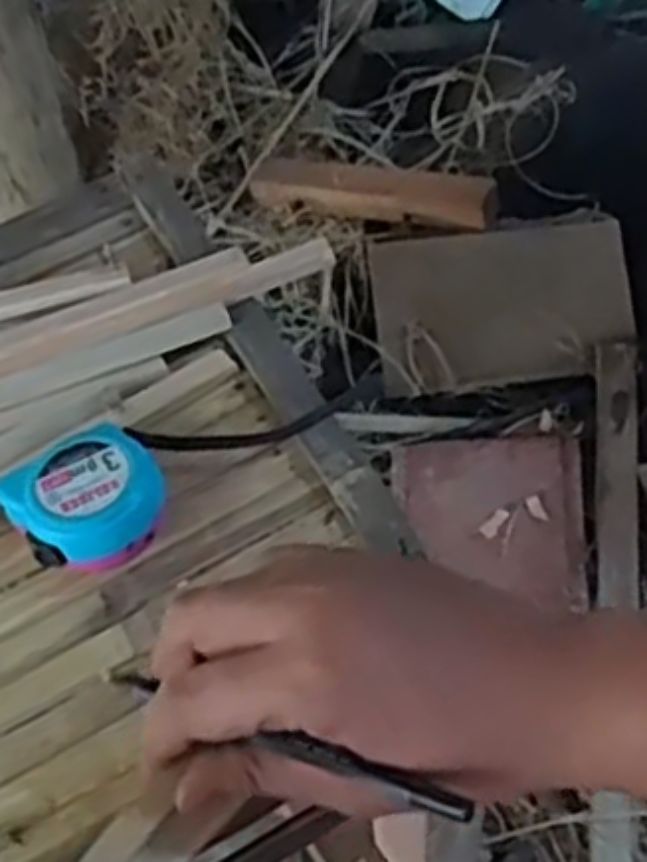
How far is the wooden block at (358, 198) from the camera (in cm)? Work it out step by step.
Endpoints: (250, 180), (497, 206)
True span ≈ 20.0 cm
Span in the image = √((497 - 250)² + (206 - 180)²) = 248 px
Focal length ≈ 1210 px
Distance from the camera = focal length × true span / span in the image = 1210 × 20.0 / 248 = 97.6 cm
